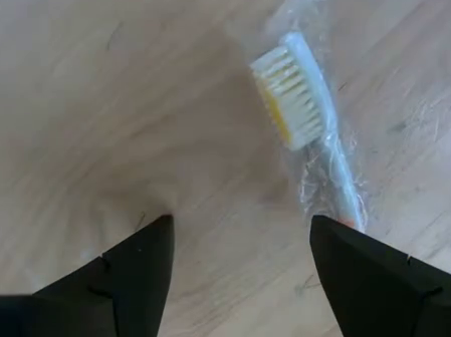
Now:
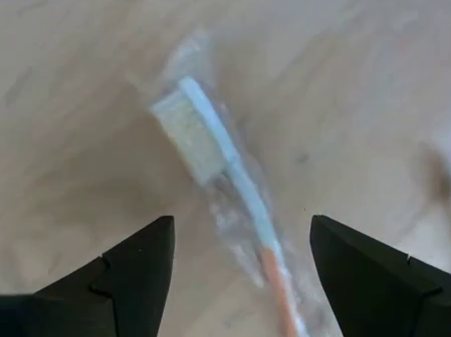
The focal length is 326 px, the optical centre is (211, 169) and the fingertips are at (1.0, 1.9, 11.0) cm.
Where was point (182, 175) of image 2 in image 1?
[273, 140]
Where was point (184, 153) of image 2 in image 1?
[278, 116]
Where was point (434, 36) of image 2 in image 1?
out of view
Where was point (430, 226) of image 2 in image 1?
out of view
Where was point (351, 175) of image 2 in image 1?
[444, 147]
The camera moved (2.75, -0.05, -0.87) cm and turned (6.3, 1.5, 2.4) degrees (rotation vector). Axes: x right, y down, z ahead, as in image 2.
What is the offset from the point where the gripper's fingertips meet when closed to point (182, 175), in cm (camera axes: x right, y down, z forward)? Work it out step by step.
In image 1: (273, 140)
Lens distortion: small
With the camera's turn undone = (273, 140) rotated by (-6.3, -1.5, -2.4) degrees = (263, 174)
Shift in x = 263 - 182 = 81 px
Pixels from centre = 263 - 211 = 52 px
Depth = (focal length * move right - pixels from centre * move ahead) / shift = (326 * 2.75 - 52 * (-0.87)) / 81 = (896.5 - (-45.24)) / 81 = 941.74 / 81 = 11.6 cm
Right of the camera = (x - centre x) * depth / focal length = (182 - 211) * 11.6 / 326 = -1.0 cm
Down from the camera = (y - centre y) * depth / focal length = (175 - 169) * 11.6 / 326 = 0.2 cm
Offset = (right, down, depth) - fingertips = (-1.0, 0.2, 11.6) - (1.0, 1.9, 11.0) = (-2.0, -1.7, 0.6) cm
Between the fingers? maybe
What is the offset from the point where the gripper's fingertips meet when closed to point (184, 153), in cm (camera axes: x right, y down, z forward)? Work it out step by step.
In image 1: (278, 116)
Lens distortion: small
With the camera's turn undone = (278, 116) rotated by (-6.3, -1.5, -2.4) degrees = (267, 150)
Shift in x = 267 - 184 = 83 px
Pixels from centre = 267 - 211 = 56 px
Depth = (focal length * move right - pixels from centre * move ahead) / shift = (326 * 2.75 - 56 * (-0.87)) / 83 = (896.5 - (-48.72)) / 83 = 945.22 / 83 = 11.4 cm
Right of the camera = (x - centre x) * depth / focal length = (184 - 211) * 11.4 / 326 = -0.9 cm
Down from the camera = (y - centre y) * depth / focal length = (153 - 169) * 11.4 / 326 = -0.6 cm
Offset = (right, down, depth) - fingertips = (-0.9, -0.6, 11.4) - (1.0, 1.9, 11.0) = (-1.9, -2.5, 0.4) cm
Between the fingers? no
